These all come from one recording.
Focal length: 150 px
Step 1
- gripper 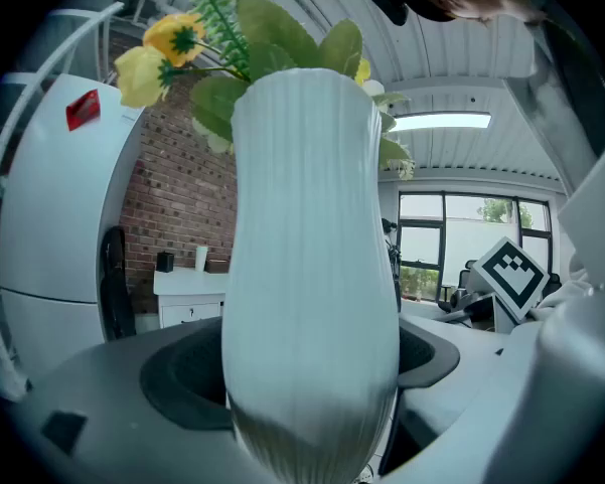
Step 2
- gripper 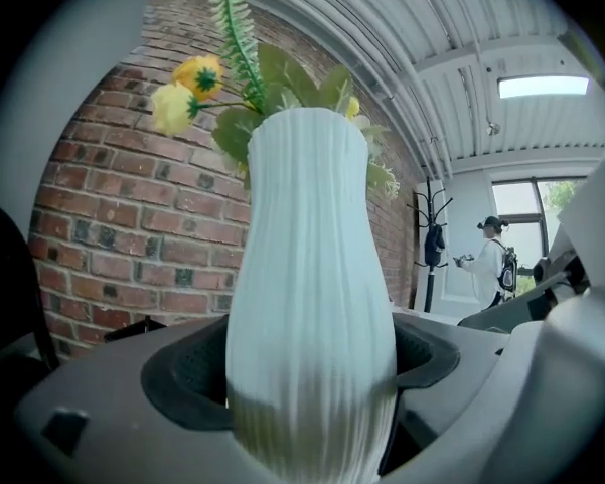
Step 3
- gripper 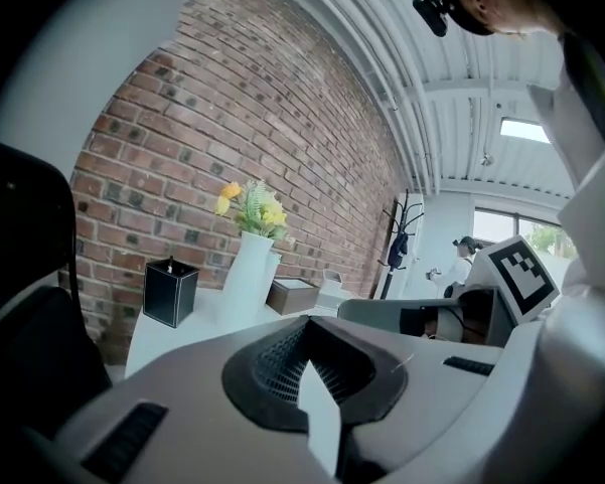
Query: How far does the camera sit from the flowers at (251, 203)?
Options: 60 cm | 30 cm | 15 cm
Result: 30 cm
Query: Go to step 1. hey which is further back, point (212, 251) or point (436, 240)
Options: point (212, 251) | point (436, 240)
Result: point (436, 240)
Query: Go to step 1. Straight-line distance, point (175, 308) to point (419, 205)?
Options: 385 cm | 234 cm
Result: 385 cm
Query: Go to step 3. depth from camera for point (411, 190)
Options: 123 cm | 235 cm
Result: 235 cm
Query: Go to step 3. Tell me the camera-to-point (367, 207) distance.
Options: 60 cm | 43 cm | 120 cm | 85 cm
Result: 120 cm
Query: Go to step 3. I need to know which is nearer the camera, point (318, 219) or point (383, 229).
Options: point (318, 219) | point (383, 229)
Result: point (318, 219)
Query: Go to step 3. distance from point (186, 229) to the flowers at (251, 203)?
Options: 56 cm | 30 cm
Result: 30 cm
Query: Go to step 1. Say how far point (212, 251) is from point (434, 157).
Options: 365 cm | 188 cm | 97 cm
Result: 365 cm
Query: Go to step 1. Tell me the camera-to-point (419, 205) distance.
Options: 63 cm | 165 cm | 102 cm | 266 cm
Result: 266 cm
